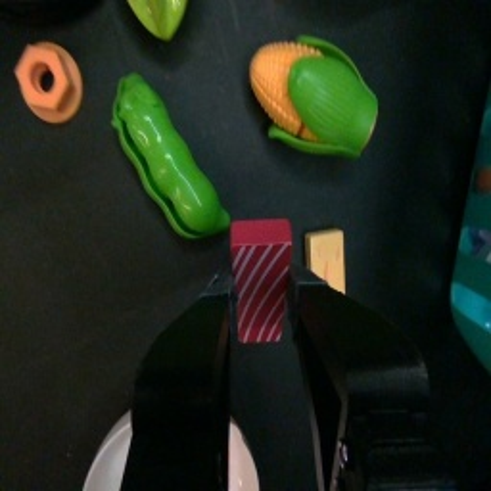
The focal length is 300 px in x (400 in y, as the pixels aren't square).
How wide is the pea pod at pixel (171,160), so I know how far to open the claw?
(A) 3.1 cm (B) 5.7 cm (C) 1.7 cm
A

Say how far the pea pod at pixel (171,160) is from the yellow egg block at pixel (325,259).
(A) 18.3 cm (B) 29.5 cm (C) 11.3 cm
C

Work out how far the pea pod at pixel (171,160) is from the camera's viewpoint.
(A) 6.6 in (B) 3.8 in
A

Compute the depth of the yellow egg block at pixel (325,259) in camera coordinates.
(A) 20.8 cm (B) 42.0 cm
A

